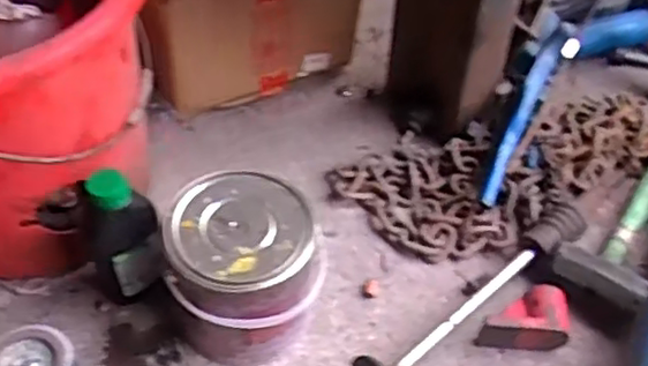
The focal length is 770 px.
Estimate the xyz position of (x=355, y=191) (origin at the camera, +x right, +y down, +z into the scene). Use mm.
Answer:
(43, 11, 1029)

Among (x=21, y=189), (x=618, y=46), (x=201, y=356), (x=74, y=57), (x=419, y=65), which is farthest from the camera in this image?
(x=618, y=46)

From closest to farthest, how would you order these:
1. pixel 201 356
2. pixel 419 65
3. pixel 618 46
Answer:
pixel 201 356 → pixel 419 65 → pixel 618 46

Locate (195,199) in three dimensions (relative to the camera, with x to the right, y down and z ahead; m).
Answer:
(-0.136, 0.017, 0.817)

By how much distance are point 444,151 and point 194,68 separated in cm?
36.2

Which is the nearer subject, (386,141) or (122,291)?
(122,291)

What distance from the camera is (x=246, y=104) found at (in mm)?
1148

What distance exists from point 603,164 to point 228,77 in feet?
1.779

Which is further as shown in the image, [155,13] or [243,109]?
[243,109]

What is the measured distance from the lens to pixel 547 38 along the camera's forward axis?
3.409ft

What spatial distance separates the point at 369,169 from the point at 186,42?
0.969 feet

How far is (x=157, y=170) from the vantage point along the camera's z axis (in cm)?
106.5

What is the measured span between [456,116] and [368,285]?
282 mm

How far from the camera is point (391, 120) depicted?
113.6 centimetres

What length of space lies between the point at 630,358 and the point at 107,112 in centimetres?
65.1

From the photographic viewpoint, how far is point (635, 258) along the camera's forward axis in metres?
0.985

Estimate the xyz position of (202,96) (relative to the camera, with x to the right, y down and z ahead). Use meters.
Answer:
(-0.173, -0.123, 1.103)

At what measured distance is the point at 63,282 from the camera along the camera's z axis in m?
0.937

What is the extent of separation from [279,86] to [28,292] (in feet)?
1.508

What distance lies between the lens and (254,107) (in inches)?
45.29

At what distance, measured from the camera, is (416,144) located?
108.5 centimetres

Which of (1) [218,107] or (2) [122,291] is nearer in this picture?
(2) [122,291]

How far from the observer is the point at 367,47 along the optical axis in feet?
4.052
